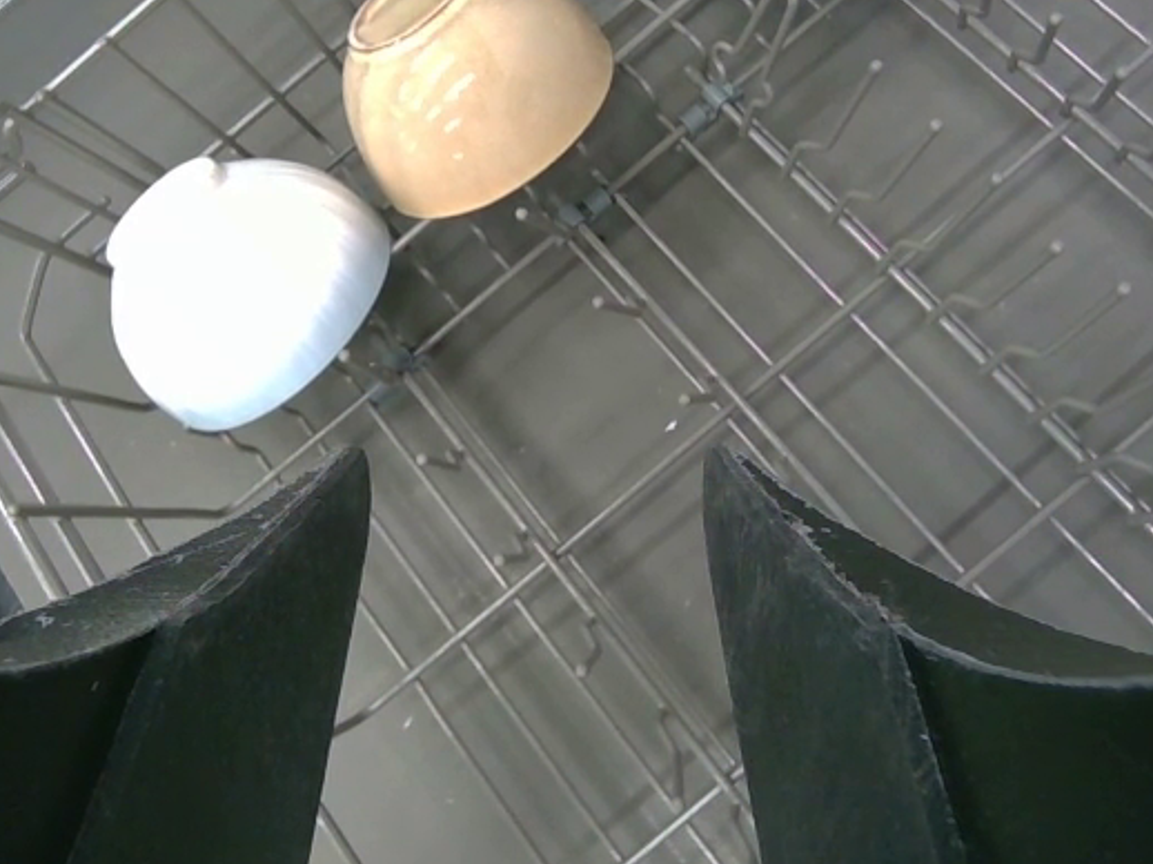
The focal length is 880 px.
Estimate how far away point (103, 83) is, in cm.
49.1
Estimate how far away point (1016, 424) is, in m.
0.370
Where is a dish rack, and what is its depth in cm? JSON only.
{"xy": [904, 217], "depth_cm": 39.8}
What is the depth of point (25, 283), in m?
0.471
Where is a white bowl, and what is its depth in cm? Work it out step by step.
Location: (252, 263)
Edges: (137, 378), (335, 179)
Apparent size = √((335 - 137)² + (378 - 179)²) = 281 px
Real size ≈ 10.7 cm
Depth = focal length × real size / apparent size = 880 × 10.7 / 281 = 33.5 cm
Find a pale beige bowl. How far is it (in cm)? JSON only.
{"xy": [479, 67], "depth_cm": 31.7}
